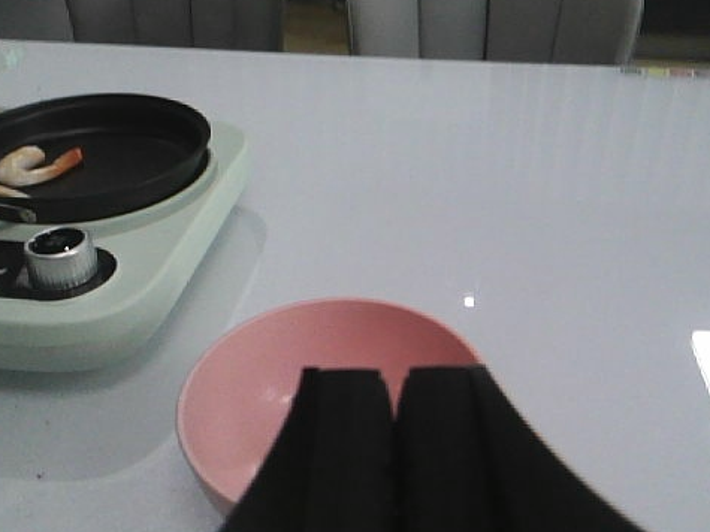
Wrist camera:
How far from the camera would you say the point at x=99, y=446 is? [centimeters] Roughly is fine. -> 38 cm
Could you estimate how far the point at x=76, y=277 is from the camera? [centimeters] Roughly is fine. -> 39 cm
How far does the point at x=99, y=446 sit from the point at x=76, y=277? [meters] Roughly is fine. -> 0.09 m
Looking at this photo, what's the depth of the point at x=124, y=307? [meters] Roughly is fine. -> 0.38 m
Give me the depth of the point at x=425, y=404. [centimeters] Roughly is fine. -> 11 cm
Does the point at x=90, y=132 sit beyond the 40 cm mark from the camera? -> yes
